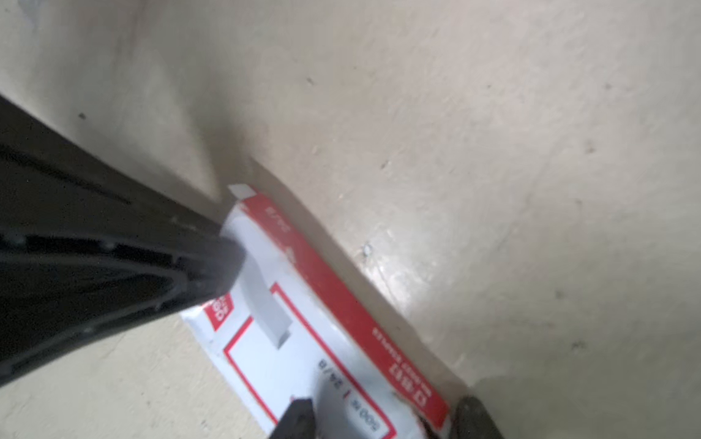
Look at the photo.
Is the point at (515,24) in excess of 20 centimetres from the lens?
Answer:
No.
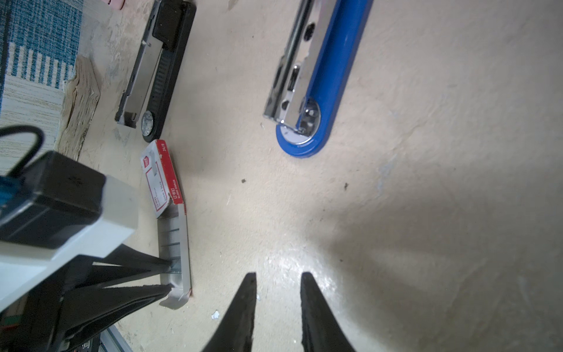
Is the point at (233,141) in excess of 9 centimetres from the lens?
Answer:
Yes.
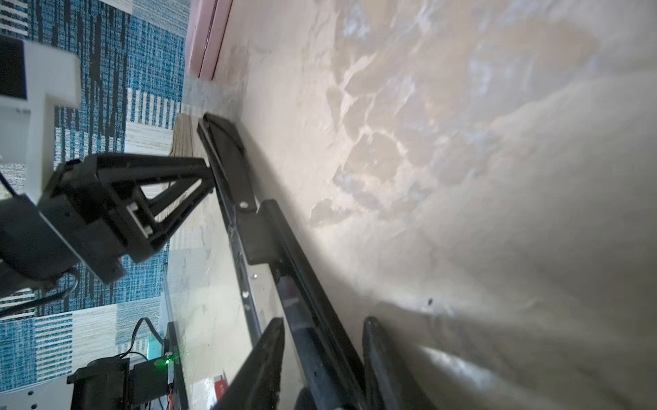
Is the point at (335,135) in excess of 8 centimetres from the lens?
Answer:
Yes.
